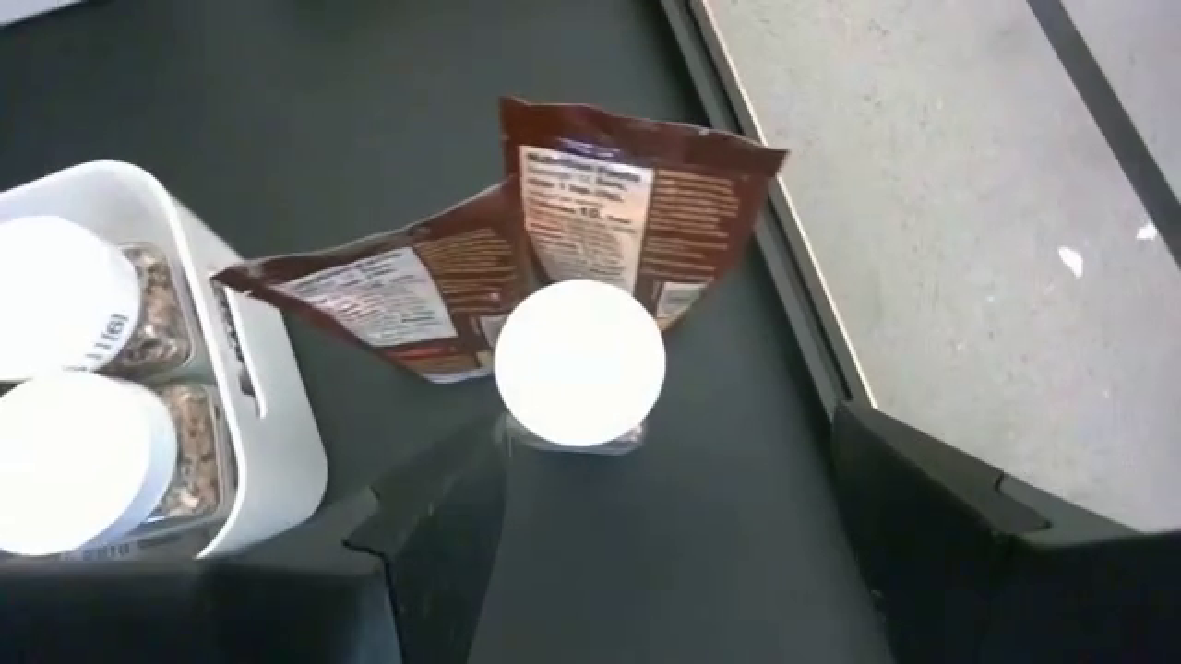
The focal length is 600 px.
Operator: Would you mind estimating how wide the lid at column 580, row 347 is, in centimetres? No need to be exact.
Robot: It measures about 4 cm.
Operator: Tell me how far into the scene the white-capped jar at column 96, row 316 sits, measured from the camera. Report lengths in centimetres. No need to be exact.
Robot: It's 15 cm away.
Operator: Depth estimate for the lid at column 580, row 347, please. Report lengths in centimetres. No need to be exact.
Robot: Looks like 15 cm.
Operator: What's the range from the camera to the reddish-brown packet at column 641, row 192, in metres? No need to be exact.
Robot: Maybe 0.18 m.
